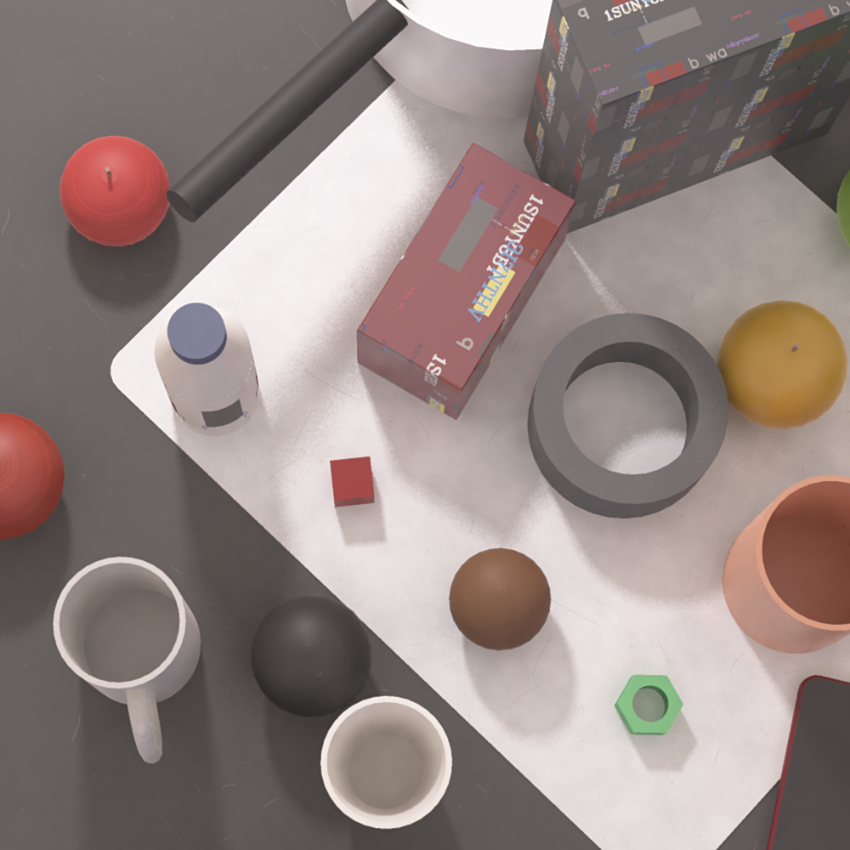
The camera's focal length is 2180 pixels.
Operator: Let me know the depth of the nut at (665,694).
Robot: 1.21 m
Operator: What distance separates the spot at (744,830) from the camera?
Robot: 1.22 m
Operator: From this vantage point, how far off is the spot at (18,212)?
Robot: 1.28 m
Operator: Can you tell how far the ball at (500,598) is from the camera?
Robot: 1.18 m
Operator: If you measured straight from the cup at (386,762) to the nut at (665,694) with a ruler, what would you get?
Robot: 0.16 m
Operator: Give me the range from the camera to the spot at (88,582).
Robot: 1.16 m
